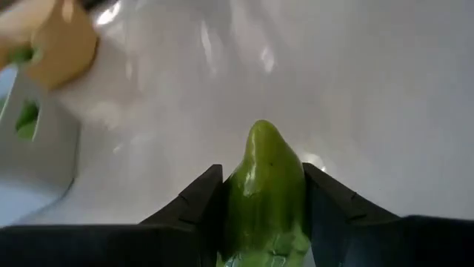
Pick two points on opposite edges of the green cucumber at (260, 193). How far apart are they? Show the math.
Actual span ≈ 2.7 cm
Opposite edges: (227, 193), (305, 193)
Span in the image = 305 - 227 = 78 px
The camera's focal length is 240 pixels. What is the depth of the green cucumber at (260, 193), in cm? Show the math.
Distance from the camera = focal length * actual span / span in the image = 240 * 2.7 / 78 = 8.3 cm
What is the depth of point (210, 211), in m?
0.068
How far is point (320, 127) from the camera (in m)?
0.176
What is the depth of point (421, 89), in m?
0.161
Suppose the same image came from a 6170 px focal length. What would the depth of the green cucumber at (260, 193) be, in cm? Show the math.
Distance from the camera = focal length * actual span / span in the image = 6170 * 2.7 / 78 = 213.6 cm
